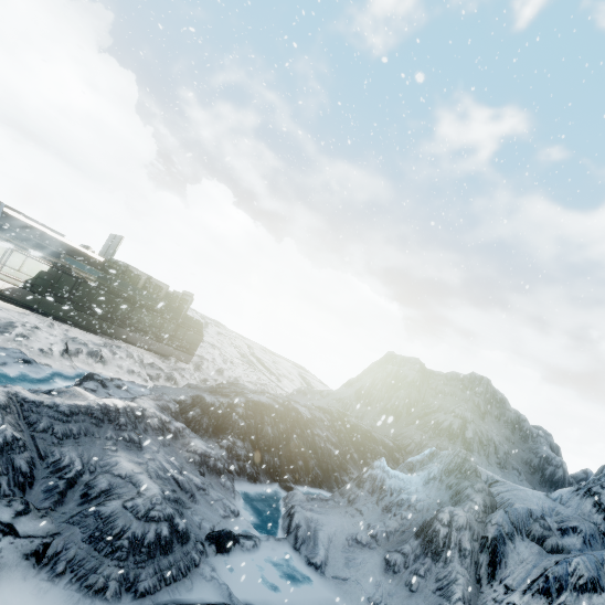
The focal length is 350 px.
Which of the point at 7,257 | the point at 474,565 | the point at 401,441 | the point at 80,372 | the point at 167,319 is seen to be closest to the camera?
the point at 474,565

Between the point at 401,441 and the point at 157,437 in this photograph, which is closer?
the point at 157,437

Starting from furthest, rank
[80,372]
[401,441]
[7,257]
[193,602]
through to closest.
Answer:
[401,441], [7,257], [80,372], [193,602]

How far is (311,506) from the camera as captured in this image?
12.5m

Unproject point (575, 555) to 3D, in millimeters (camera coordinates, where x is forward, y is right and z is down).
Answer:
(8705, 6957, 6482)

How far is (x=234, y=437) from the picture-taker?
15.1 meters

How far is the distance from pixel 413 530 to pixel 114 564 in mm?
8784

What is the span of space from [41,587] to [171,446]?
5.96 metres

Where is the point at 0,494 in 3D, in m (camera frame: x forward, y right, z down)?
(6.20, -5.40, 3.45)

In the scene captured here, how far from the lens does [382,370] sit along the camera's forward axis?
36793 mm

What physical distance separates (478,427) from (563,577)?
2479 cm

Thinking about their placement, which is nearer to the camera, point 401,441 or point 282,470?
point 282,470

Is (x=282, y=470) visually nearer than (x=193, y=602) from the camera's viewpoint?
No

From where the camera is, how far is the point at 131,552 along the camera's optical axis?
20.9ft

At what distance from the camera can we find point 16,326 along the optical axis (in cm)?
1603

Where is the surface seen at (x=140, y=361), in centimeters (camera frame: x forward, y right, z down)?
(2188, -1006, 377)

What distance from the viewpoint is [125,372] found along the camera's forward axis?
19820mm

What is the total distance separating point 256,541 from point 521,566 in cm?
713

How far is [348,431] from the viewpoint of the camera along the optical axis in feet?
81.1

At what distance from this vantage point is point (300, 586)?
28.7 feet

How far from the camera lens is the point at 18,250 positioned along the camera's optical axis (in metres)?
19.5

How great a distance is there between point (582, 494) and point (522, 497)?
1.75 meters

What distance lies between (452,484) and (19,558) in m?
12.1
